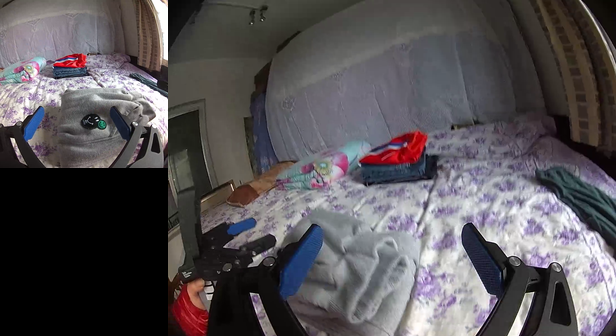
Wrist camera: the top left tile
measured depth of the grey fleece pants at (90, 142) - 11.3cm.
estimated 3D distance, the grey fleece pants at (90, 142) to the surface at (143, 66) - 87.3cm.
proximity winner the floral bedspread at (12, 101) vs the surface at (39, 31) - The floral bedspread at (12, 101).
the surface at (143, 66) distance from lens - 65.7cm.
Euclidean distance the surface at (39, 146) to the floral bedspread at (12, 101) - 25.7cm.
the surface at (37, 53) vs the surface at (92, 111) nearer - The surface at (92, 111).
direct distance the surface at (37, 53)–the surface at (92, 111) - 89.3cm.
the surface at (19, 33) to the surface at (32, 57) dist - 37.0cm.
